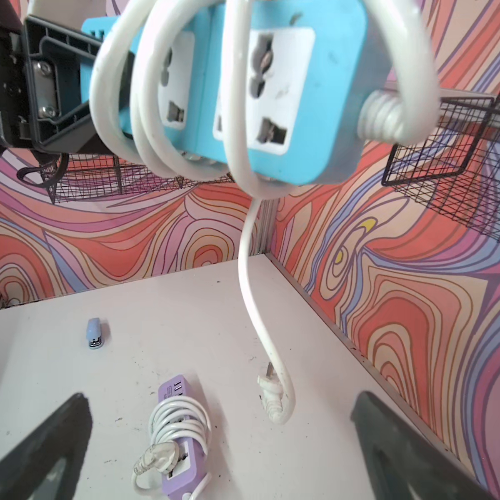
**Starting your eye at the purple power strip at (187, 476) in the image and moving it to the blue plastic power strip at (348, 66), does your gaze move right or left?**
Right

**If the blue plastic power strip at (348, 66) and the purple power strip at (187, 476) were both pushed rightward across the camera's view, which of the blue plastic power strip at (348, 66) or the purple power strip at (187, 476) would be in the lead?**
The blue plastic power strip

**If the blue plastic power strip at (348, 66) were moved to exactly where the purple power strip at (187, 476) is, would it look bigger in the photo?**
No

